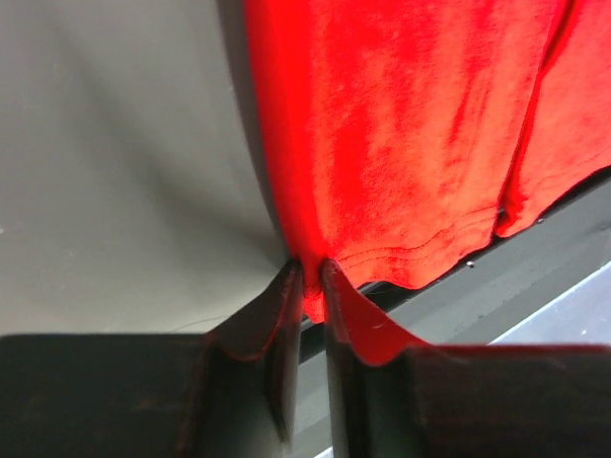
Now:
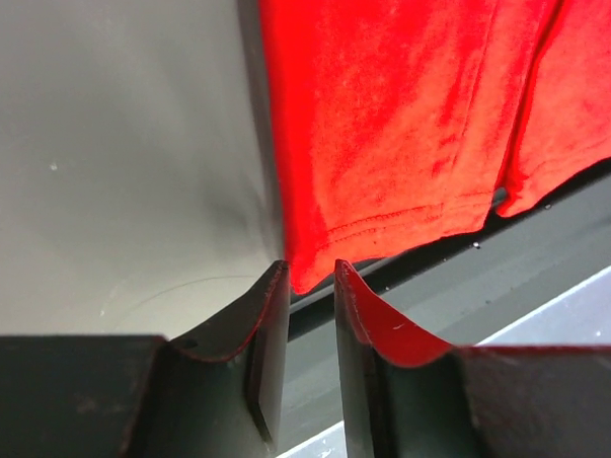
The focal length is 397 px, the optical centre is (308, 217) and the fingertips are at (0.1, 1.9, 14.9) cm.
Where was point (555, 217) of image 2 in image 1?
[548, 229]
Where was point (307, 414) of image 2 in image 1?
[301, 443]
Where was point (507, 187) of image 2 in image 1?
[506, 208]
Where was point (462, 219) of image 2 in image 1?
[471, 236]
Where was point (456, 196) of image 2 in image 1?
[463, 214]
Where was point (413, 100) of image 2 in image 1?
[419, 126]
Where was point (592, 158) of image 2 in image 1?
[589, 170]
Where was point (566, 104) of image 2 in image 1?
[567, 121]
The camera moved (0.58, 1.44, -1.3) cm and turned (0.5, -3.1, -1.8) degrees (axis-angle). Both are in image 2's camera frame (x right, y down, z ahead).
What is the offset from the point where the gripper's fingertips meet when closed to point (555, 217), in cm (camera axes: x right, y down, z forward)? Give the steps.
Match in image 1: (548, 229)
Lens distortion: small
Without the rotation = (548, 229) rotated by (-0.5, 3.1, 1.8) degrees = (578, 241)
Shift in y = 241 - 217 = 24 px
Pixels from centre = 241 - 217 = 24 px
Depth = (focal length * move down - pixels from centre * move ahead) / shift = (397 * 1.44 - 24 * (-1.3)) / 24 = (571.68 - (-31.2)) / 24 = 602.88 / 24 = 25.1 cm
Right of the camera ≈ 15.9 cm
Down from the camera ≈ 0.0 cm
Offset = (right, down, depth) - fingertips = (15.9, 0.0, 25.1) - (0.1, 1.9, 14.9) = (15.8, -1.9, 10.2) cm
Would the fingertips close on that exact spot? no
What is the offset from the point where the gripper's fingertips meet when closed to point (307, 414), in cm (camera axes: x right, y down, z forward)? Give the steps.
Match in image 1: (301, 443)
Lens distortion: small
Without the rotation = (301, 443) rotated by (-0.5, 3.1, 1.8) degrees = (315, 448)
Shift in y = 448 - 414 = 34 px
Pixels from centre = 448 - 217 = 231 px
Depth = (focal length * move down - pixels from centre * move ahead) / shift = (397 * 1.44 - 231 * (-1.3)) / 34 = (571.68 - (-300.3)) / 34 = 871.98 / 34 = 25.6 cm
Right of the camera = (x - centre x) * depth / focal length = (307 - 308) * 25.6 / 397 = -0.1 cm
Down from the camera = (y - centre y) * depth / focal length = (414 - 217) * 25.6 / 397 = 12.7 cm
Offset = (right, down, depth) - fingertips = (-0.1, 12.7, 25.6) - (0.1, 1.9, 14.9) = (-0.2, 10.8, 10.7) cm
Would the fingertips close on that exact spot? no
